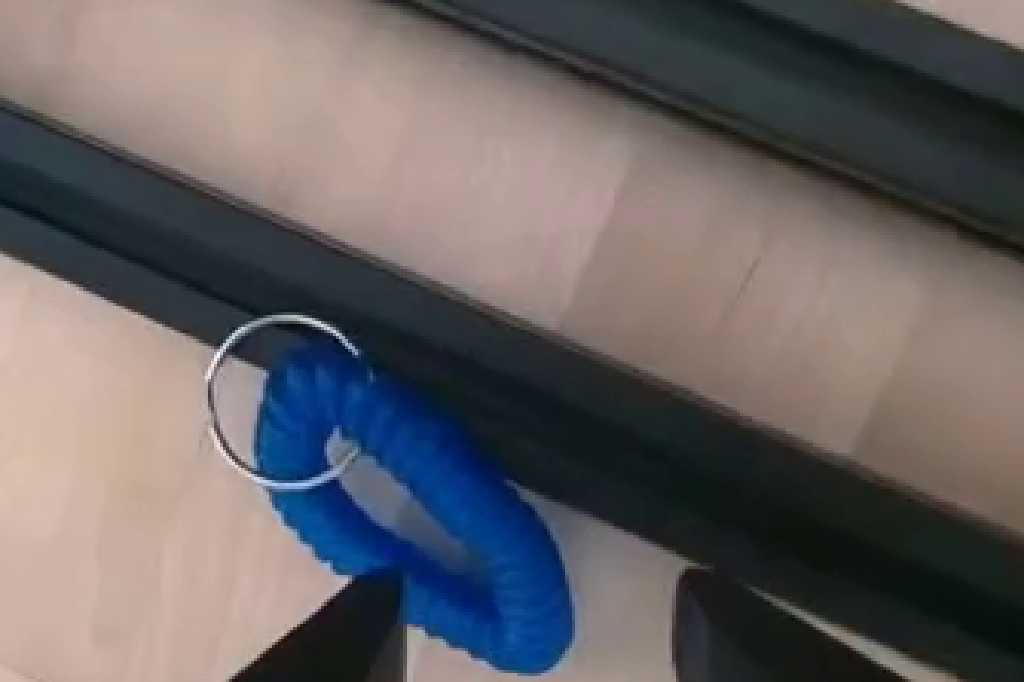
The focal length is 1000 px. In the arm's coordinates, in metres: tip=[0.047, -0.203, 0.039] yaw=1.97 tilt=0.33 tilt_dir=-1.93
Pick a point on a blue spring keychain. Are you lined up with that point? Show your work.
Blue spring keychain: at (505, 619)
Where the gripper would land: (607, 529)
Error right in the image ≈ -0.014 m
Error up in the image ≈ -0.012 m
Image right, in the arm's axes = (cos(yaw), sin(yaw)) = (cos(1.97), sin(1.97)) = (-0.389, 0.921)
Image up, in the arm's axes = (-sin(yaw), cos(yaw)) = (-0.921, -0.389)
Move = error right * image right + error up * image up = -0.014 * (-0.389, 0.921) + (-0.012) * (-0.921, -0.389) = (0.016, -0.008) m
Target = tip + move = (0.047, -0.203) + (0.016, -0.008) = (0.063, -0.211) m
Distance to move = sqrt(0.016^2 + (-0.008)^2) = 0.018 m
Lined up (within 0.02 m)? 0.018 < 0.02, so yes
